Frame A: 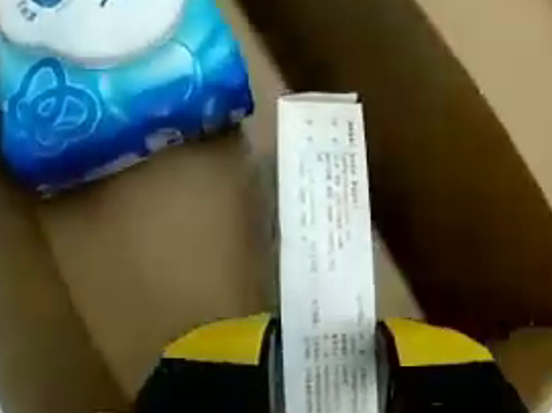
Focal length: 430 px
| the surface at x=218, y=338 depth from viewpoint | 96 millimeters |
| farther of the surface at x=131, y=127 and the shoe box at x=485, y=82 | the surface at x=131, y=127 |
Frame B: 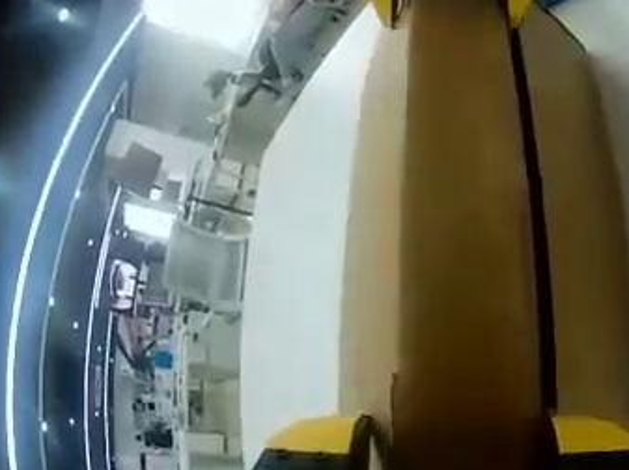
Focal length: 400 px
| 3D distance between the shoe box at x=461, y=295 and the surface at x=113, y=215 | 5621 millimeters |
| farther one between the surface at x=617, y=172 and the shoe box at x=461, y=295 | the surface at x=617, y=172 |
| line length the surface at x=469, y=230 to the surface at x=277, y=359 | 595 millimeters |
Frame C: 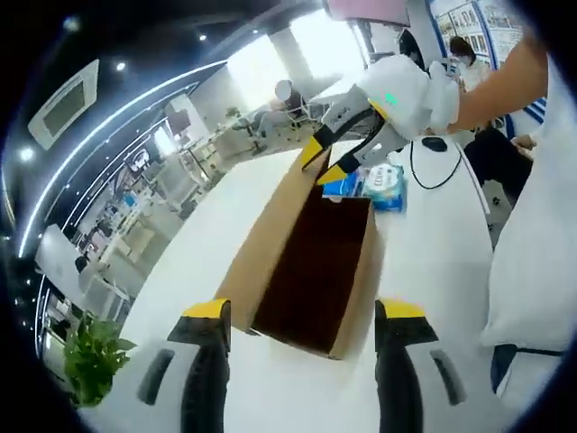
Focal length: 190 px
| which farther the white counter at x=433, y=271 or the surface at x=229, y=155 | the surface at x=229, y=155 |
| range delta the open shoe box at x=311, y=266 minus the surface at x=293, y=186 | 176 millimeters |
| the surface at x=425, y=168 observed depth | 468 millimeters |
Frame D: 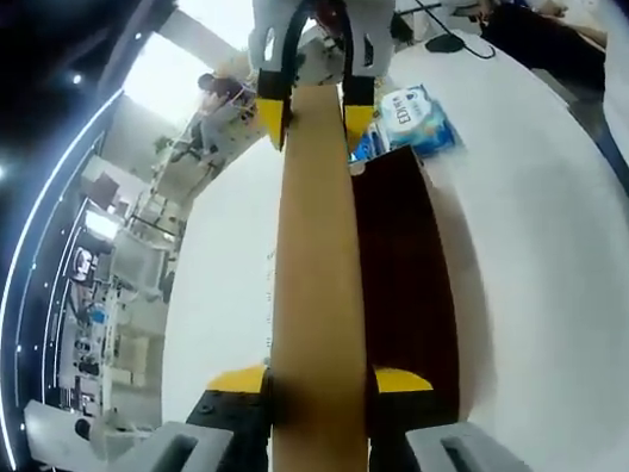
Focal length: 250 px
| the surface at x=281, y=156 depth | 637 millimeters |
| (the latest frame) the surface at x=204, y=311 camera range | 587 millimeters |
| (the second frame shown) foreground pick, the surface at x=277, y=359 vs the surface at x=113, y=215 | the surface at x=277, y=359 |
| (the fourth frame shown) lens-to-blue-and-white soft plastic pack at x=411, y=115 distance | 320 millimeters |
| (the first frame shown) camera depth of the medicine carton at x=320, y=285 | 119 millimeters |
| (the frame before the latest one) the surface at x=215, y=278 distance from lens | 496 millimeters |
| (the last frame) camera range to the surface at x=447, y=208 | 296 millimeters |
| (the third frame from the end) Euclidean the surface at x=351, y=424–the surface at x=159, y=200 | 3293 millimeters |
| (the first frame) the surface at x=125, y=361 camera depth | 166 millimeters |
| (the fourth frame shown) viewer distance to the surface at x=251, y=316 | 452 millimeters |
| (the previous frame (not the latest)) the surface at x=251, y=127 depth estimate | 3240 millimeters |
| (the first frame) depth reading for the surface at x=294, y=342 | 115 millimeters |
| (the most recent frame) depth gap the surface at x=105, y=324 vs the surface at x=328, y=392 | 2942 millimeters |
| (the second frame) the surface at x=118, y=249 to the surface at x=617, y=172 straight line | 3154 millimeters |
